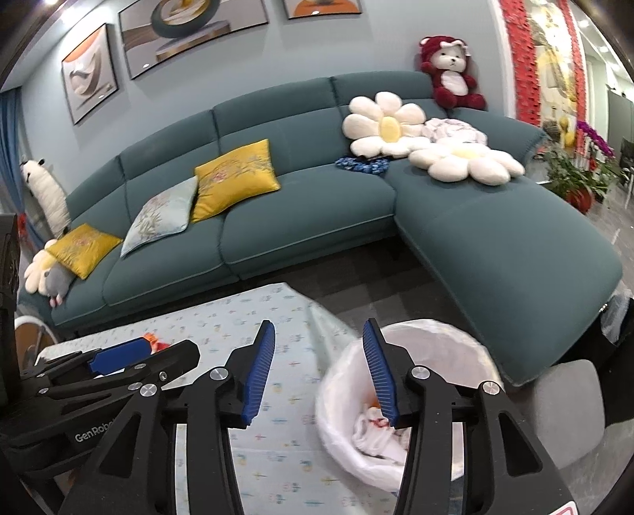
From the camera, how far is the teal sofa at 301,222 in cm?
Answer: 87.1 cm
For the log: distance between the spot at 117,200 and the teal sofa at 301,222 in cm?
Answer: 132.1 cm
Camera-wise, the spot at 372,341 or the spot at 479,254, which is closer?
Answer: The spot at 372,341
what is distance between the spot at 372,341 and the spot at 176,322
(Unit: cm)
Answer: 54.6 cm
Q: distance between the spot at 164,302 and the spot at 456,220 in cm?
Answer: 115.7 cm
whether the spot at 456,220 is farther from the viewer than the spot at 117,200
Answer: No
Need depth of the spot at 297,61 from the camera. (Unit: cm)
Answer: 111.7 cm
